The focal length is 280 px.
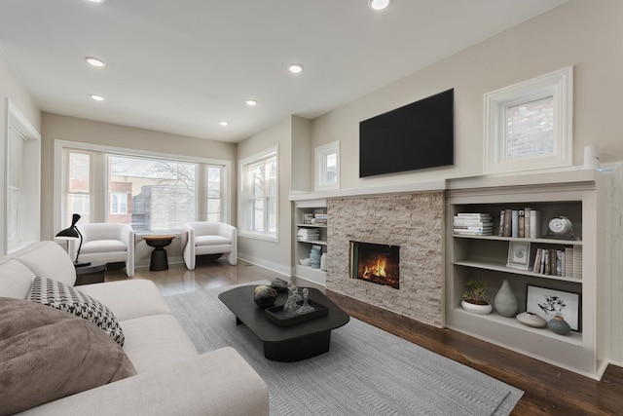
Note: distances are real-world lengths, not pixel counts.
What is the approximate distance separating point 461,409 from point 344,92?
3457mm

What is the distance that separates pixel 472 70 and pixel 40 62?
4487 mm

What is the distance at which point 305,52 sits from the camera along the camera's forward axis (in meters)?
2.81

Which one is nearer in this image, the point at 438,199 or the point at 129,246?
the point at 438,199

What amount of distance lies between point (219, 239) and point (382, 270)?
3292 mm

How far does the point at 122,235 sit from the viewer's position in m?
4.81

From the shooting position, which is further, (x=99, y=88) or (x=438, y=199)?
(x=99, y=88)

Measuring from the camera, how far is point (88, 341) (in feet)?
2.82

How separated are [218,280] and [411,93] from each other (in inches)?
144

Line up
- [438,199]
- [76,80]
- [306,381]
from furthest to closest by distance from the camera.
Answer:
[76,80], [438,199], [306,381]

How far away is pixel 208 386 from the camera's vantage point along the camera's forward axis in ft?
2.49

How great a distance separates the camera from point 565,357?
75.9 inches

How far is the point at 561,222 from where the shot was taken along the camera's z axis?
2.08 m

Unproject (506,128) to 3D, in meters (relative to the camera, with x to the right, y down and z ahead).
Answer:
(1.79, -0.73, 2.57)

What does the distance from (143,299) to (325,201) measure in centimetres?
262

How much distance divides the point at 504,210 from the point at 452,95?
128 centimetres

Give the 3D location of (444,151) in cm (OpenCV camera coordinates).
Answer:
(138, -59, 292)

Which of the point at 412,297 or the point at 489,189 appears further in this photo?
the point at 412,297

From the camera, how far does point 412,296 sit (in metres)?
2.84

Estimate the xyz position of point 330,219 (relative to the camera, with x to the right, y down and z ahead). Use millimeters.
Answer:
(264, 163, 3914)

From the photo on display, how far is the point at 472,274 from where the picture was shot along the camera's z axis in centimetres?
274

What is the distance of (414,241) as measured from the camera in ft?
9.34

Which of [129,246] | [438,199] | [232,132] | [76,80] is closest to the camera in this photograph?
[438,199]
